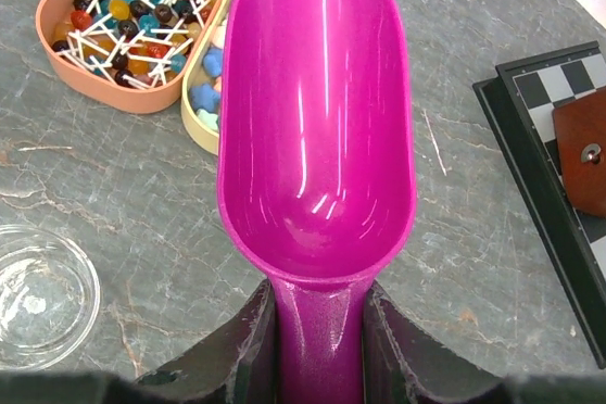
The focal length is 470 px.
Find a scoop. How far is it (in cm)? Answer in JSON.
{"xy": [317, 168], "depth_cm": 15.6}
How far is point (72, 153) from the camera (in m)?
0.337
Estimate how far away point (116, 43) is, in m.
0.346
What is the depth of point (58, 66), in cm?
31.6
